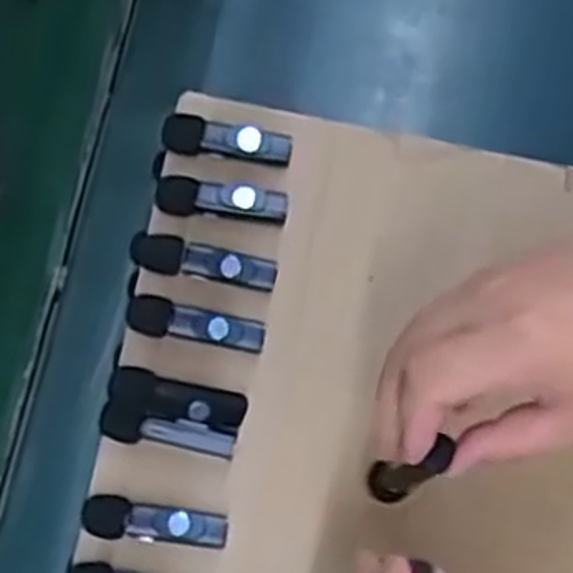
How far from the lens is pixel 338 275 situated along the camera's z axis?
0.507 metres

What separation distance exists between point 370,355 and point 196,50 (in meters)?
0.198

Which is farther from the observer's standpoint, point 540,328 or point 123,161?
point 123,161

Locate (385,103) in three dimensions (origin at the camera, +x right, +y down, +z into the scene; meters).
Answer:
(0.055, -0.103, 0.582)

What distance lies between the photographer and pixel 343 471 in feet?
1.544

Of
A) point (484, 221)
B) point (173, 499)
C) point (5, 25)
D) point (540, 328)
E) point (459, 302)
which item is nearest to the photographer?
point (540, 328)

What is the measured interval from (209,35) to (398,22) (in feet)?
0.356

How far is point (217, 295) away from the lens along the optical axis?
0.488m

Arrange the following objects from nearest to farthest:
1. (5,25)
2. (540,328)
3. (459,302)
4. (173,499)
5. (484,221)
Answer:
(540,328) → (459,302) → (173,499) → (484,221) → (5,25)

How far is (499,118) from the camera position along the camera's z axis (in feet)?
1.952

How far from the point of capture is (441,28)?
23.23 inches

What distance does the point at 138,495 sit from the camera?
46.4cm

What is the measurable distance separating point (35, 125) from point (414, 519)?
0.312m

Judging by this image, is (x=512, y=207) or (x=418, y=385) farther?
(x=512, y=207)

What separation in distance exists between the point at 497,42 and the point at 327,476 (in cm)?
28.0

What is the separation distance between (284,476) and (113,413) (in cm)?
8.4

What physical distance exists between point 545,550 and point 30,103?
36.9 cm

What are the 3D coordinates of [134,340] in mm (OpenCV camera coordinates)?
(-72, 26, 484)

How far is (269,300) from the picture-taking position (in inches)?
19.39

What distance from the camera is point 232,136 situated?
50.8 cm

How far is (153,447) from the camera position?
0.468 m

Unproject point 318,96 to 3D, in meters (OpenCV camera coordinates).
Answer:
(0.018, -0.105, 0.573)

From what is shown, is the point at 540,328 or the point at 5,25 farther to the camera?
the point at 5,25
